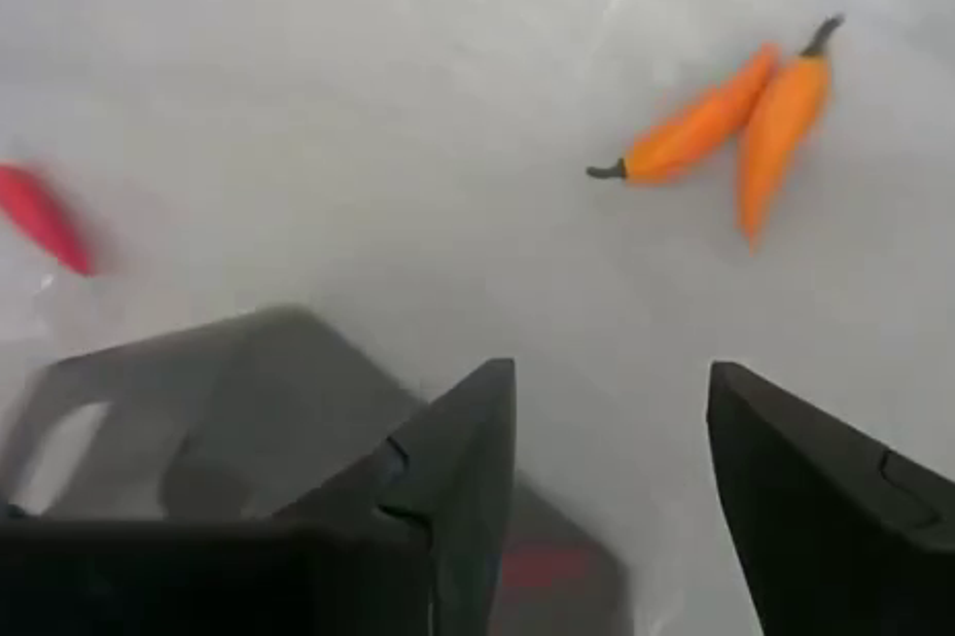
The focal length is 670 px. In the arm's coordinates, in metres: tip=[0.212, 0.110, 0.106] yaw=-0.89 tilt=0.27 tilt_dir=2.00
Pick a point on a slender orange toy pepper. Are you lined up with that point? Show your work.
Slender orange toy pepper: pixel (682, 140)
Going straight down, the gripper lands at: (681, 232)
Gap right in the image ≈ -0.001 m
Gap up in the image ≈ 0.029 m
Image right, in the arm's axes = (cos(yaw), sin(yaw)) = (cos(-0.89), sin(-0.89)) = (0.629, -0.777)
Image up, in the arm's axes = (-sin(yaw), cos(yaw)) = (0.777, 0.629)
Move = gap right × image right + gap up × image up = -0.001 × (0.629, -0.777) + 0.029 × (0.777, 0.629) = (0.022, 0.019) m
New position = tip + move = (0.212, 0.110) + (0.022, 0.019) = (0.234, 0.129) m
Length of the move = √(0.022² + 0.019²) = 0.029 m
Lined up (within 0.02 m)? 0.029 ≥ 0.02, so no
